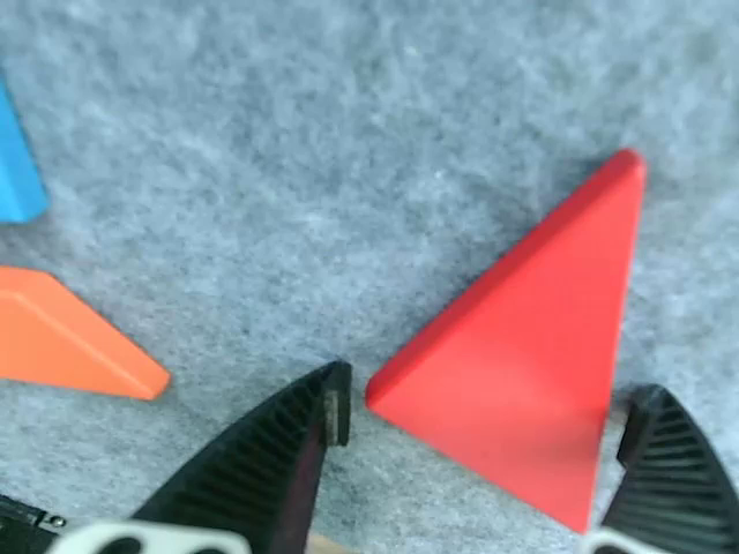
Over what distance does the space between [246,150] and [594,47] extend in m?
0.056

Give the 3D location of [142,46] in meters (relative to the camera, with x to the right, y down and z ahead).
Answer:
(-0.037, -0.035, 0.080)

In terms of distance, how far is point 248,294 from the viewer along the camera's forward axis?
10.4cm

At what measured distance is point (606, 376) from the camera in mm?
98

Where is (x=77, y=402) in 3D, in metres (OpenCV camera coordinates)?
(-0.073, 0.030, 0.125)

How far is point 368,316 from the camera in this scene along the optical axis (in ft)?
0.344

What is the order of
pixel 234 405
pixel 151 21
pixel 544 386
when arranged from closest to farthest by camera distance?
pixel 151 21 < pixel 544 386 < pixel 234 405

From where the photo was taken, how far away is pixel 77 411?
0.415ft

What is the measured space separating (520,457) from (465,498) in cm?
2.7

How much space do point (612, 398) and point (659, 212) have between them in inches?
1.71

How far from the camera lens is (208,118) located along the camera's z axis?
85mm

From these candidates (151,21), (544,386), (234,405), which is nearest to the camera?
(151,21)

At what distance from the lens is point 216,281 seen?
0.102 metres

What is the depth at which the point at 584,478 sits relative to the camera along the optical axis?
115mm

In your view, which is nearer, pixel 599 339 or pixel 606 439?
pixel 599 339

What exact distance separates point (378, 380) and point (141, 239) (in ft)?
0.178

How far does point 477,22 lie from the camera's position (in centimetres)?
7.5

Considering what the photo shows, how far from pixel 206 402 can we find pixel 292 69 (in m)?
0.078

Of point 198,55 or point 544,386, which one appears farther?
point 544,386

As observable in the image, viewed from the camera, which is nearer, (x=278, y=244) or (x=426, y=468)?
(x=278, y=244)

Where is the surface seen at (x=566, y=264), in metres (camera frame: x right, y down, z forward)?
(0.030, -0.002, 0.085)

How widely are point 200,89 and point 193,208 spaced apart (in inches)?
0.84

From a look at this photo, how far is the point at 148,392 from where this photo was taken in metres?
0.110
